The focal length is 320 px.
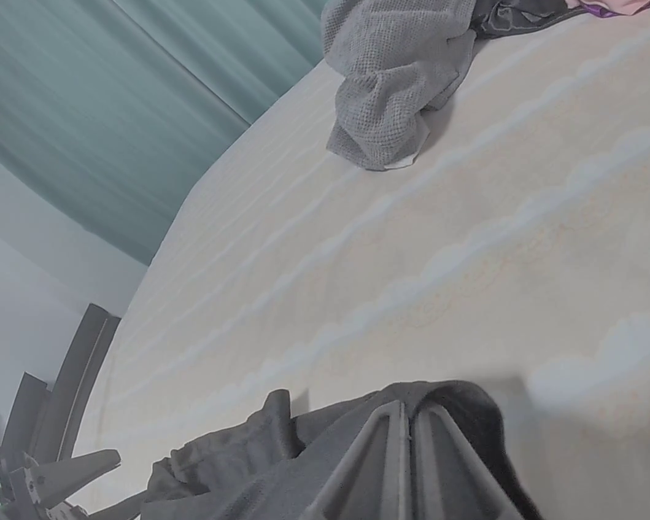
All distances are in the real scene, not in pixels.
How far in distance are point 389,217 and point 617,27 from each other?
8.78 inches

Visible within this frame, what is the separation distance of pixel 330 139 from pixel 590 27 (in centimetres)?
24.2

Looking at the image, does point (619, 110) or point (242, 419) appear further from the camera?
point (242, 419)

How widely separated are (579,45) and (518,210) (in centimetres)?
15.6

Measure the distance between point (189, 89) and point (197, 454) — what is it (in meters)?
1.639

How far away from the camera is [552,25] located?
0.184 metres

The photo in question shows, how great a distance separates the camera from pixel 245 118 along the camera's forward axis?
1515 millimetres

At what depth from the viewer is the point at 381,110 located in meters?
0.206

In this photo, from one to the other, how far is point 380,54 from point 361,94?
3.5 centimetres

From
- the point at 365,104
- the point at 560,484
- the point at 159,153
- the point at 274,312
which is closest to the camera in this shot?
the point at 560,484

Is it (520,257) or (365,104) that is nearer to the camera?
(520,257)

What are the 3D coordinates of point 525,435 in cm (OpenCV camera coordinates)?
(6.3, 6.0, 8.5)

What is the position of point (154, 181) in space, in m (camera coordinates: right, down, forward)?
(-1.049, -0.455, 1.859)

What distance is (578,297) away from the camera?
9.1cm

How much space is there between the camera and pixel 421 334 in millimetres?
139

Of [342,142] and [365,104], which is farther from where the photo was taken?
[342,142]

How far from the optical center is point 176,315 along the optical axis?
47.0cm

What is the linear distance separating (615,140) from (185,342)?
44.1cm

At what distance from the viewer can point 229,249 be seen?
0.433 metres

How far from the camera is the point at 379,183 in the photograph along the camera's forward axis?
0.238m

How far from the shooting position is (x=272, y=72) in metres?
1.327

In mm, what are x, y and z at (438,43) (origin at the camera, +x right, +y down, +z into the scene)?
(90, -188, 227)

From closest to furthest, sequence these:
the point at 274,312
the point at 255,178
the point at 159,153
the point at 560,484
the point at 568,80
the point at 560,484 < the point at 568,80 < the point at 274,312 < the point at 255,178 < the point at 159,153
